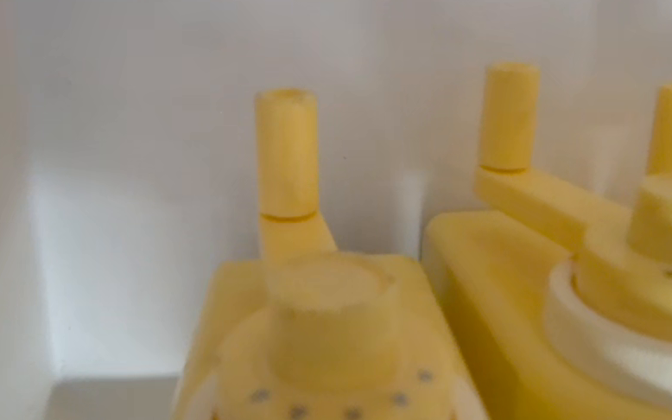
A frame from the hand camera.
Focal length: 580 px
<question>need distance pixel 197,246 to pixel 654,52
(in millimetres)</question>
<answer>Somewhere around 122 millimetres.</answer>
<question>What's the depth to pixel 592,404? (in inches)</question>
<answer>It's roughly 3.1 inches from the lens.</answer>
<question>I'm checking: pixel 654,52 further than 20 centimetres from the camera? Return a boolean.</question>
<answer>False</answer>
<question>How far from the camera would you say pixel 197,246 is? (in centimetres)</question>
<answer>14.6 centimetres or so.</answer>
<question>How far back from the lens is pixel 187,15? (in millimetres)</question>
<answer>Its depth is about 130 millimetres.</answer>
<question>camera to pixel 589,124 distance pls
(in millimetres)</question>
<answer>Close to 148 millimetres.</answer>
